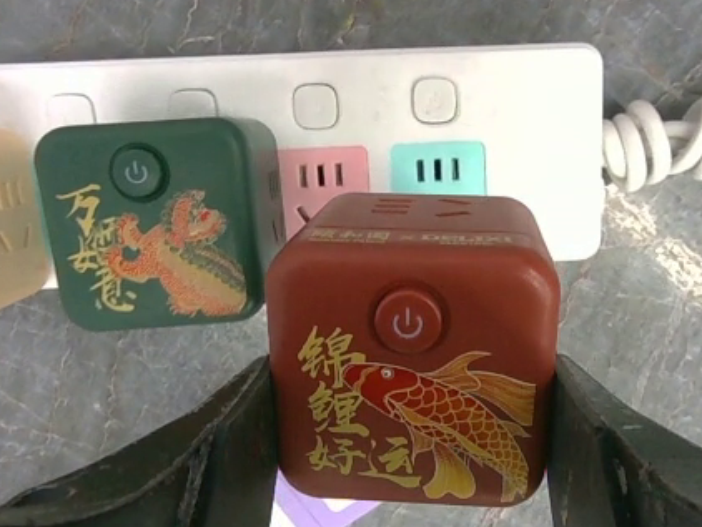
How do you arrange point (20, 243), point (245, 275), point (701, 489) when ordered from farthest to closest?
point (20, 243) → point (245, 275) → point (701, 489)

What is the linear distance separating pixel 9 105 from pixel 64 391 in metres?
0.119

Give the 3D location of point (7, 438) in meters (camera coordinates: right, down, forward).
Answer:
(-0.146, 0.075, 0.291)

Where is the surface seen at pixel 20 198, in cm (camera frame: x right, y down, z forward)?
(-10.7, -2.1, 22.6)

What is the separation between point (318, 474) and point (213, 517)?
51 millimetres

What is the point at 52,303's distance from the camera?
27.9cm

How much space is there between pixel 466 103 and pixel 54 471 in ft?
0.762

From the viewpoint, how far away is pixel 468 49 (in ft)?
0.744

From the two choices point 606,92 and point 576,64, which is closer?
point 576,64

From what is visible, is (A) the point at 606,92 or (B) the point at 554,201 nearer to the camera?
(B) the point at 554,201

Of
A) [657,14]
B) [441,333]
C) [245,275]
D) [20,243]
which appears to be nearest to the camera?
[441,333]

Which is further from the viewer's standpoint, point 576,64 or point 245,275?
point 576,64

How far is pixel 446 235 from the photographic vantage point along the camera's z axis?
129 millimetres

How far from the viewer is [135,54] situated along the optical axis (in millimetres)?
261

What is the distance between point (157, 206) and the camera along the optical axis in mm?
181

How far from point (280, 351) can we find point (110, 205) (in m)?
0.079

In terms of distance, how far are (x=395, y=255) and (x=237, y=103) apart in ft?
0.432

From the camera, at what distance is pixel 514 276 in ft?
0.390

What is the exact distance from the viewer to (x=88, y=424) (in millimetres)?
289

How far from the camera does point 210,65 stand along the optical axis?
9.10 inches

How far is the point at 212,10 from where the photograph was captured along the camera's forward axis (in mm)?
257

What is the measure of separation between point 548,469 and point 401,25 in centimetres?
18.4

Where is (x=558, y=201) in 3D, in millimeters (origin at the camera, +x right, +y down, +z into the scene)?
(76, -23, 234)
